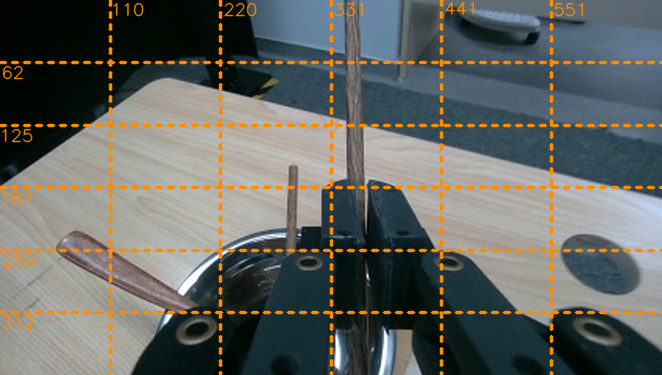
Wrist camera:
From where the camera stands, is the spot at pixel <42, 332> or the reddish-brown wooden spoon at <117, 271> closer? The reddish-brown wooden spoon at <117, 271>
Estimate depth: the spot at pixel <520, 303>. Around 235 millimeters
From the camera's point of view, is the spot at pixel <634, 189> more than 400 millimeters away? Yep
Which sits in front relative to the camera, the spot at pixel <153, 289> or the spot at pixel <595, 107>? The spot at pixel <153, 289>
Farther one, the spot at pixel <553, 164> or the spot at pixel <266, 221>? The spot at pixel <553, 164>
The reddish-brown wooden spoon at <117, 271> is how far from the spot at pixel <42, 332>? Around 121 millimeters
